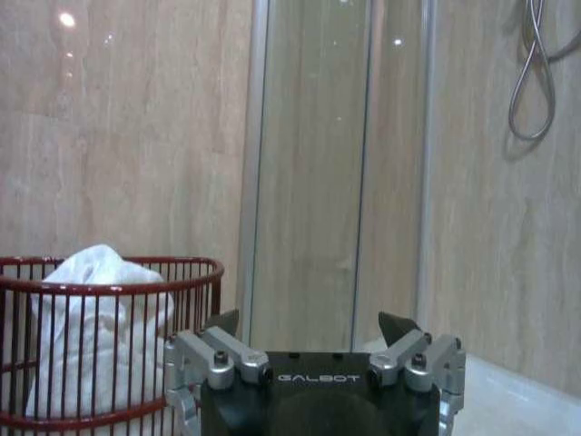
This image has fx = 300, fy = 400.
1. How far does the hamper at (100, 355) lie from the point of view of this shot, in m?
Its depth is about 0.403 m.
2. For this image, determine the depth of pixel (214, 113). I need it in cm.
68.0 cm or so.
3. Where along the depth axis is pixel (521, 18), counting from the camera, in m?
1.041 m from the camera.
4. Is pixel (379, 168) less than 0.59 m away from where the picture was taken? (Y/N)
N
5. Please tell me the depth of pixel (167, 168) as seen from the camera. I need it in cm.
About 62.9 cm.
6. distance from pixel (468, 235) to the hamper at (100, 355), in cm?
That's roughly 117.5 cm.
